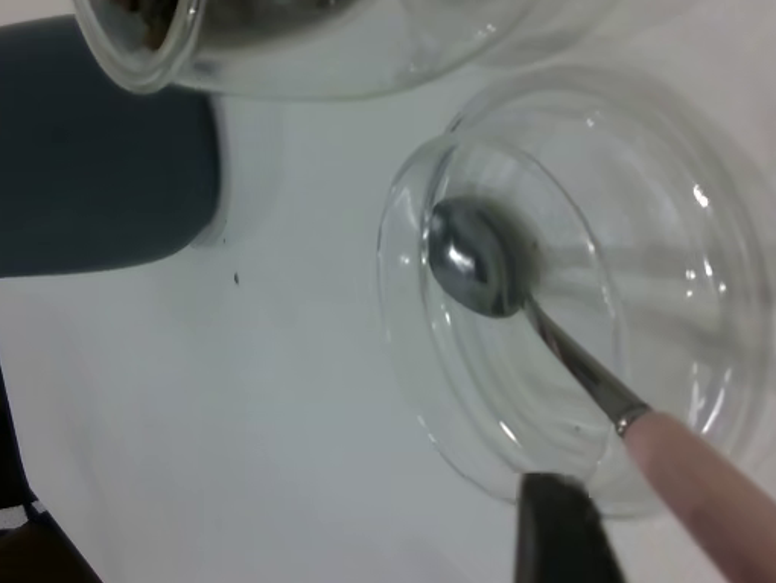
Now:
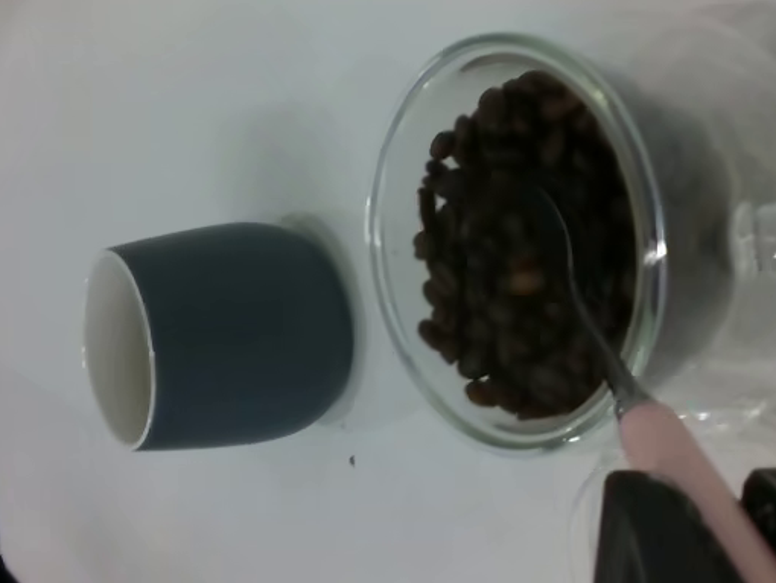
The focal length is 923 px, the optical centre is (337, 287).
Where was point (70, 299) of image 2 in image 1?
hidden
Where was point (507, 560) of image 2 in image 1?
[371, 349]
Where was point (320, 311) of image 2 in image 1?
[166, 105]
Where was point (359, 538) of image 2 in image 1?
[255, 368]
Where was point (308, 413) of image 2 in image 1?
[175, 229]
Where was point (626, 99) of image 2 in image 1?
out of view
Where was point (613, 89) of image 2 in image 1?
out of view
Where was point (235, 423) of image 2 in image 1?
[78, 238]
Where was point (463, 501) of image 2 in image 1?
[327, 294]
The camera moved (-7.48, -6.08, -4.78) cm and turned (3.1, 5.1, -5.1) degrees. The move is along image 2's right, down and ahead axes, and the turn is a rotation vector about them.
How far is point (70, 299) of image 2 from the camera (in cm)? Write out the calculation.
In image 1: hidden, so can't triangulate
Estimated depth: about 67.5 cm
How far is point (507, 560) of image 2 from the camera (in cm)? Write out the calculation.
In image 1: (371, 349)
Lens distortion: small
Without the rotation = (371, 349) rotated by (-3.1, -5.1, 5.1) degrees = (281, 399)
Shift in x = 281 - 507 = -226 px
Pixels from centre = 281 - 337 = -56 px
Depth = (focal length * move right - pixels from centre * move ahead) / shift = (923 * (-7.48) - (-56) * (-4.78)) / (-226) = (-6904.04 - 267.68) / (-226) = -7171.72 / (-226) = 31.7 cm
